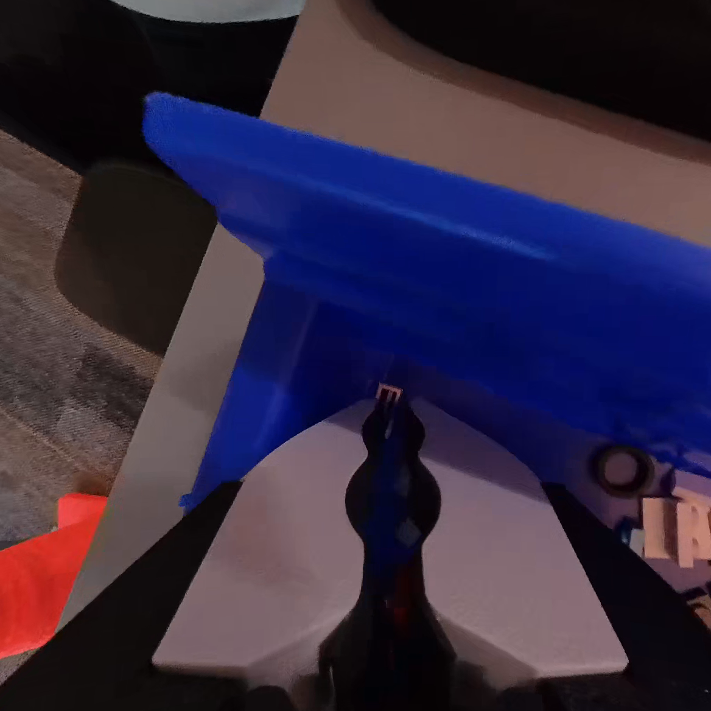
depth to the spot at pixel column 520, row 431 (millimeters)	136
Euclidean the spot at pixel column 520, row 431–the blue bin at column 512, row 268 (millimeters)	96
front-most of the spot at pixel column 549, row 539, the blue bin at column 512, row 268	blue bin at column 512, row 268
